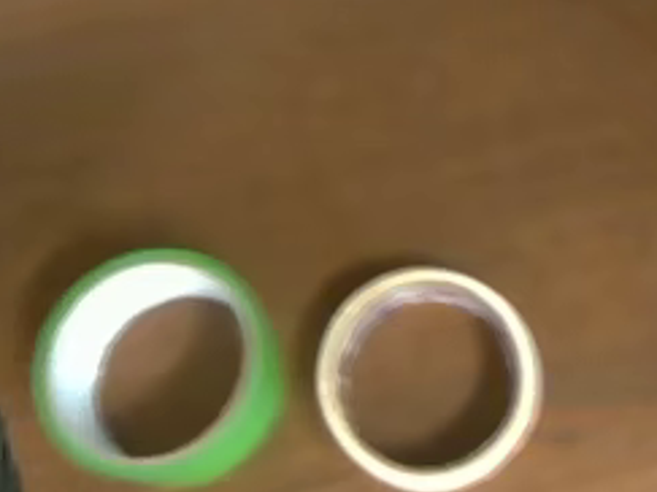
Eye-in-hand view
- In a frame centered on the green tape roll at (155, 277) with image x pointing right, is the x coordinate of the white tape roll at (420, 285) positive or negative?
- positive
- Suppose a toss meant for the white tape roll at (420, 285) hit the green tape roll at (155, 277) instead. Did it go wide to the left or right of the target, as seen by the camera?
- left
